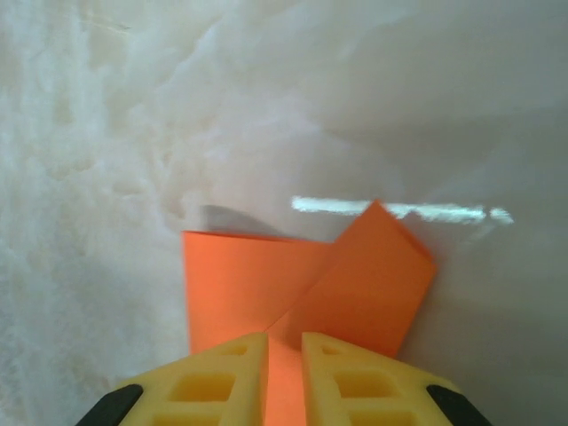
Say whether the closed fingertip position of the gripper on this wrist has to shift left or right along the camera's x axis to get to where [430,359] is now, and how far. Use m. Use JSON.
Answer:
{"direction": "right", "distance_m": 0.033}

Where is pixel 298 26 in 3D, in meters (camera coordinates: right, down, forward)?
(0.004, -0.050, 0.091)

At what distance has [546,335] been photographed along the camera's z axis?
0.07 meters

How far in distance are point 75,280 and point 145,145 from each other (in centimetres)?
9.8

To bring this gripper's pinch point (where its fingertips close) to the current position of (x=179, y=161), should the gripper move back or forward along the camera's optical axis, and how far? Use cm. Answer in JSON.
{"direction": "forward", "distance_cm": 3.2}

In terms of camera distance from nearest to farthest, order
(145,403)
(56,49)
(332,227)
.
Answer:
(145,403), (332,227), (56,49)

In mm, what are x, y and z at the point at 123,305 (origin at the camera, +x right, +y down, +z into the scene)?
(-73, 41, 158)

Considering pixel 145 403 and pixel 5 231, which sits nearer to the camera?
pixel 145 403

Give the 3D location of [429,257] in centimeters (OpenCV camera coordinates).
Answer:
(3.2, 0.9, 7.7)

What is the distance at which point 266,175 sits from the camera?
103 mm

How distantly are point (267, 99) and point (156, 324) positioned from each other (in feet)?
0.33

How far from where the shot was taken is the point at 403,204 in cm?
8.0

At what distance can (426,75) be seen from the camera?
0.244 ft

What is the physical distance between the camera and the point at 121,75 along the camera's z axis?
141mm

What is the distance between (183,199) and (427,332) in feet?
0.29

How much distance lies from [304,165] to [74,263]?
15.2cm

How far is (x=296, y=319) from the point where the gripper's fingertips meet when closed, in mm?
8

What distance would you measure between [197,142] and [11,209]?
19.4 cm

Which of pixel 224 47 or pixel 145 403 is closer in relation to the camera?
pixel 145 403

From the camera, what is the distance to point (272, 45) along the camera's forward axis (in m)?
0.10

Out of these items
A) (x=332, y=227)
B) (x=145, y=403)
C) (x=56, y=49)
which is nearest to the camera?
(x=145, y=403)

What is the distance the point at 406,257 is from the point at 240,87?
2.69 inches

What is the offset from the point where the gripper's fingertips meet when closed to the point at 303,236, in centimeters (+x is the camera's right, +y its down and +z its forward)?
(0.5, -3.0, 0.4)

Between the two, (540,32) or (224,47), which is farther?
(224,47)

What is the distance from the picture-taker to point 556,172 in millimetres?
63

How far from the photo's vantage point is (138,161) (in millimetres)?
140

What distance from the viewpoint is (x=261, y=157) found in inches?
4.06
